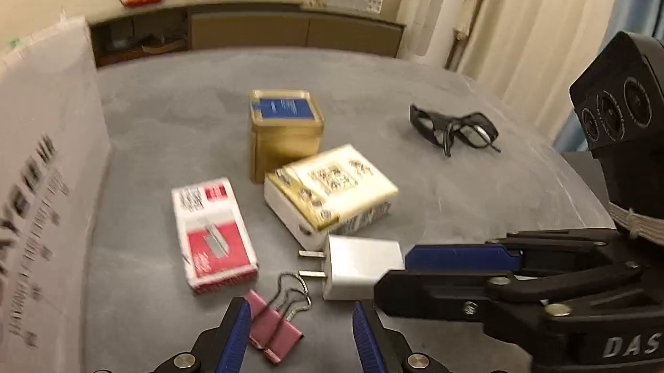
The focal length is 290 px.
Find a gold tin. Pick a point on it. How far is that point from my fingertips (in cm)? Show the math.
Where the fingertips would meet: at (300, 304), depth: about 13.1 cm
Gold tin: at (286, 118), depth: about 17.3 cm
Ahead = object depth - fingertip depth = 17.3 - 13.1 = 4.2 cm
Right of the fingertips: about -0.9 cm
Down from the fingertips: about -10.4 cm
Total distance = sqrt(ahead^2 + right^2 + down^2) = sqrt(4.2^2 + (-0.9)^2 + (-10.4)^2) = 11.3 cm
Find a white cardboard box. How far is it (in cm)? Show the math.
Position in the image: (215, 245)
Edges: (179, 242), (245, 227)
Apparent size = sqrt((245 - 179)^2 + (242 - 227)^2) = 68 px
Physical size: about 3.7 cm
Depth = focal length * physical size / apparent size = 290 * 3.7 / 68 = 15.8 cm
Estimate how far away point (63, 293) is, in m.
0.102
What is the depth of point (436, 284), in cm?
9.2
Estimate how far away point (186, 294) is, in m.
0.143
